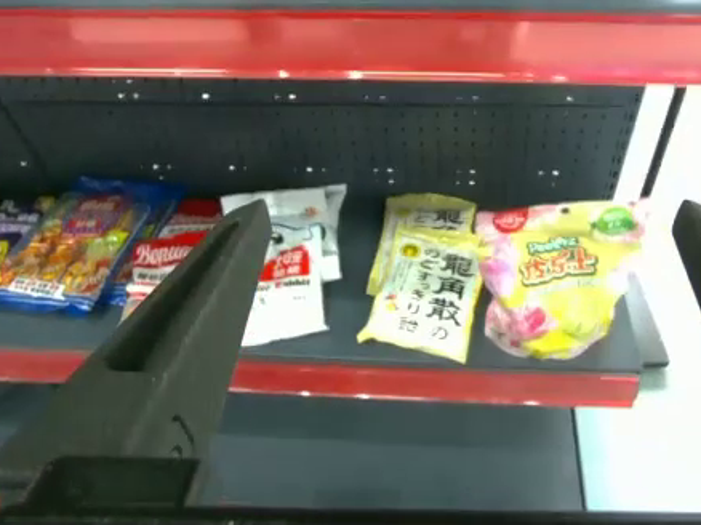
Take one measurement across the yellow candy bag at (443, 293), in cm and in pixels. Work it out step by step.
Real size ≈ 12.0 cm
Opposite edges: (384, 281), (476, 300)
Size in pixels = sqrt((476 - 384)^2 + (300 - 281)^2) = 94 px
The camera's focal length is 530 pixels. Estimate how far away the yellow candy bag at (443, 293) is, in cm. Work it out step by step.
Depth = focal length * real size / size in pixels = 530 * 12.0 / 94 = 67.7 cm
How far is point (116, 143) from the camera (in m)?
0.782
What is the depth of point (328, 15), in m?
0.313
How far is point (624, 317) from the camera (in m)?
0.671
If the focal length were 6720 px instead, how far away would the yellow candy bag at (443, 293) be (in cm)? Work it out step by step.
Depth = focal length * real size / size in pixels = 6720 * 12.0 / 94 = 857.9 cm
